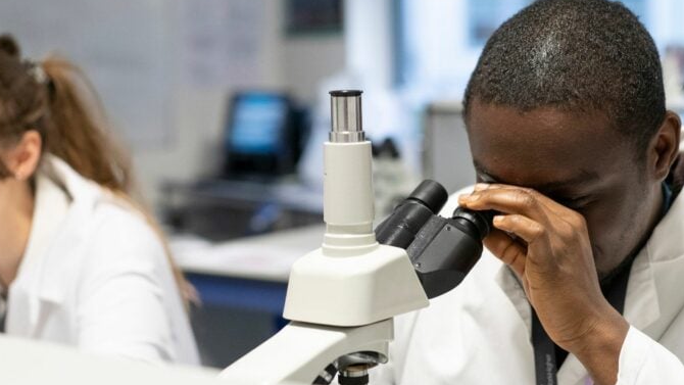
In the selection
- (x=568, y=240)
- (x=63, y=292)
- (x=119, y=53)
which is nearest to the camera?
(x=568, y=240)

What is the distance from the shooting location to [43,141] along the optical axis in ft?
6.28

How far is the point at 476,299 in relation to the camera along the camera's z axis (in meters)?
1.26

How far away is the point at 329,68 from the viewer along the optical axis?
5852mm

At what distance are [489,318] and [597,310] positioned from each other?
276 mm

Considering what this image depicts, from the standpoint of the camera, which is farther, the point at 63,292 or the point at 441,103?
the point at 441,103

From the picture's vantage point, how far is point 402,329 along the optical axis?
4.29ft

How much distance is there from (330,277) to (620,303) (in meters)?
0.58

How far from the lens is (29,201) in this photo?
1.89m

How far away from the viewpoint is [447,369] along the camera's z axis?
4.07ft

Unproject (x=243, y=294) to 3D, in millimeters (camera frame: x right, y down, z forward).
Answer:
(-272, 282, 2888)

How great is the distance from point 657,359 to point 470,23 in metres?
4.87

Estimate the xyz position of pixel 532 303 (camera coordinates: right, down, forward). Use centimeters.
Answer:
(18, 11, 101)

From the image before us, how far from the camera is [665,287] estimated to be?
1.13 meters

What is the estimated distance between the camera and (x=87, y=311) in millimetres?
1644

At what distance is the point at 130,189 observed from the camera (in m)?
2.04

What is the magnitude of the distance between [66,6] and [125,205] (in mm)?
3302

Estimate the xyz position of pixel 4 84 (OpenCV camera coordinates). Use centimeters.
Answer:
(-59, -19, 185)

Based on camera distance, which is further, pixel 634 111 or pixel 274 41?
pixel 274 41

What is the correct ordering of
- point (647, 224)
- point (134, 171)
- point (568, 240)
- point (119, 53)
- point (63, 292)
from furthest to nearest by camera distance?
1. point (119, 53)
2. point (134, 171)
3. point (63, 292)
4. point (647, 224)
5. point (568, 240)

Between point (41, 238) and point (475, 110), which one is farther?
point (41, 238)

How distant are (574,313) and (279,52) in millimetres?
5183

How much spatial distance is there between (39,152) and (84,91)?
0.64 feet
